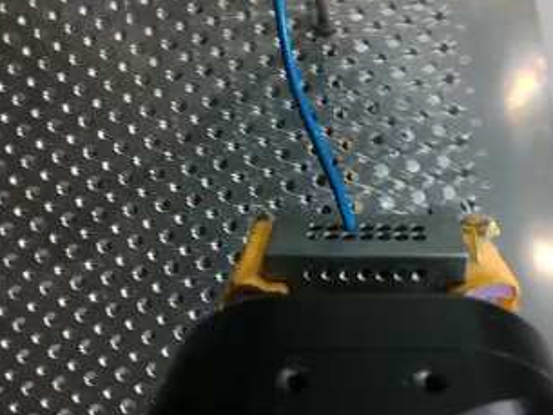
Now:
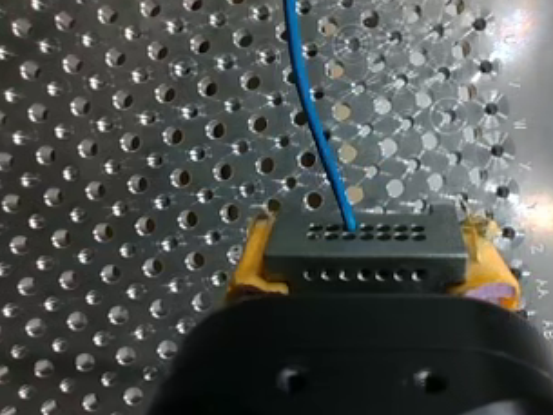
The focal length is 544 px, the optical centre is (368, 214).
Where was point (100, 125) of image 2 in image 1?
[181, 251]
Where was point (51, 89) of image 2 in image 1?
[145, 224]
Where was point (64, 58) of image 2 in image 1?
[156, 201]
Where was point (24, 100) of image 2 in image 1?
[125, 232]
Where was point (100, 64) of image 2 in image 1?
[182, 205]
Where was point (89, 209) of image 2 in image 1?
[170, 314]
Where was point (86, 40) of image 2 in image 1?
[172, 188]
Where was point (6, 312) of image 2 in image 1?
[104, 394]
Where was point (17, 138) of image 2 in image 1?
[118, 261]
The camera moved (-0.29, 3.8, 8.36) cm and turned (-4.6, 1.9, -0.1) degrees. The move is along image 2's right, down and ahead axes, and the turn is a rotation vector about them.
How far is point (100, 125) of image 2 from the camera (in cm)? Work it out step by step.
Match in image 1: (181, 251)
Lens distortion: small
Corrected for the turn = (181, 251) rotated by (4.6, -1.9, 0.1) degrees = (161, 207)
Parallax in y = 207 - 125 = 82 px
Pixels from centre = 207 - 214 = -7 px
Depth = (focal length × move down - pixels from centre × move ahead) / parallax = (544 × 3.8 - (-7) × 8.36) / 82 = (2067.2 - (-58.52)) / 82 = 2125.72 / 82 = 25.9 cm
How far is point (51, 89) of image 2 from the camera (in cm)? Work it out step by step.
Match in image 1: (145, 224)
Lens distortion: small
Corrected for the turn = (145, 224) rotated by (4.6, -1.9, 0.1) degrees = (123, 180)
Parallax in y = 180 - 89 = 91 px
Pixels from centre = 180 - 214 = -34 px
Depth = (focal length × move down - pixels from centre × move ahead) / parallax = (544 × 3.8 - (-34) × 8.36) / 91 = (2067.2 - (-284.24)) / 91 = 2351.44 / 91 = 25.8 cm
